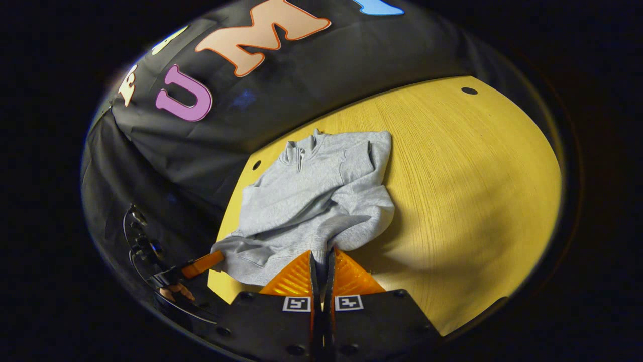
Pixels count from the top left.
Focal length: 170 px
depth reading for the spot at pixel (204, 126): 488 millimetres
the spot at pixel (318, 75) to the spot at pixel (204, 126) dist: 494 millimetres
closest to lens, the spot at pixel (253, 118) or the spot at pixel (274, 149): the spot at pixel (253, 118)
distance from the spot at pixel (427, 220) to the spot at pixel (300, 286): 209 millimetres
the spot at pixel (300, 286) camera depth: 82 millimetres
distance from camera to the spot at pixel (318, 75): 383 millimetres
depth at the spot at pixel (424, 209): 211 millimetres
